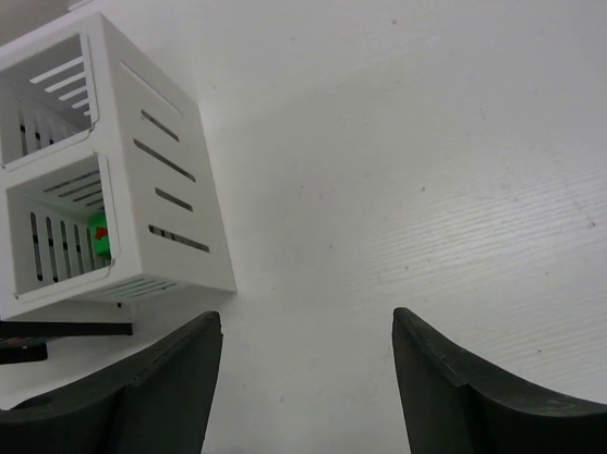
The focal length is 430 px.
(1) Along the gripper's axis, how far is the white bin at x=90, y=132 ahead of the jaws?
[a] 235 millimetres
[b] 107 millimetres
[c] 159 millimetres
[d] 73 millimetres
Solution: c
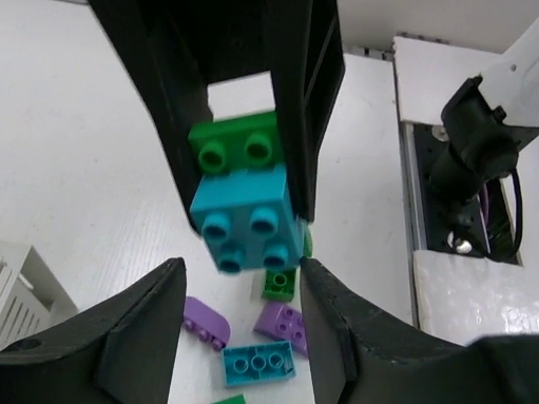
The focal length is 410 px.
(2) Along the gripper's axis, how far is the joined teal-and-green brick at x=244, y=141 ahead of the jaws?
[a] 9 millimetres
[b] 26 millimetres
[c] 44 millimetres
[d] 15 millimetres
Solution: b
